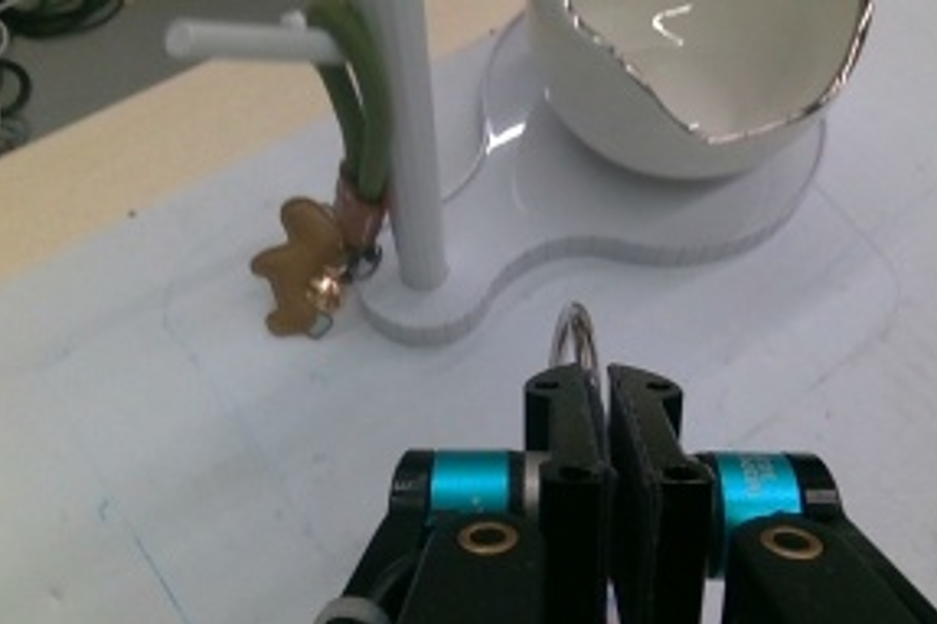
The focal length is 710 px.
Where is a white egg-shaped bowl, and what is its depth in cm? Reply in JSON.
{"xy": [693, 83], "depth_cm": 32.8}
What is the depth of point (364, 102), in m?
0.192
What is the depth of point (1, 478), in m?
0.270
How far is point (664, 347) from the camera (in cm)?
31.0
